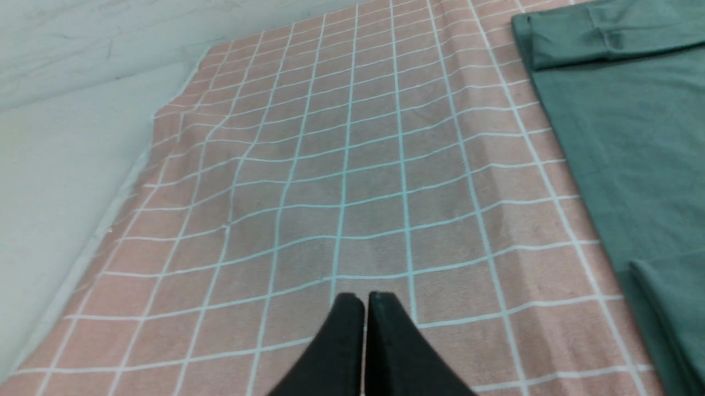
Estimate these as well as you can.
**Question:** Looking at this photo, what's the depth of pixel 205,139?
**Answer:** From where the picture was taken, pixel 205,139 is about 49.3 cm away.

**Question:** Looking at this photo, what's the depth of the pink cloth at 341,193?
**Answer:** From where the picture was taken, the pink cloth at 341,193 is about 37.9 cm away.

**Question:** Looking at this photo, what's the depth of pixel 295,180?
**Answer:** From where the picture was taken, pixel 295,180 is about 41.0 cm away.

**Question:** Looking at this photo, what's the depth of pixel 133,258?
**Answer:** From where the picture was taken, pixel 133,258 is about 39.3 cm away.

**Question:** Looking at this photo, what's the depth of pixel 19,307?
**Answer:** From where the picture was taken, pixel 19,307 is about 40.0 cm away.

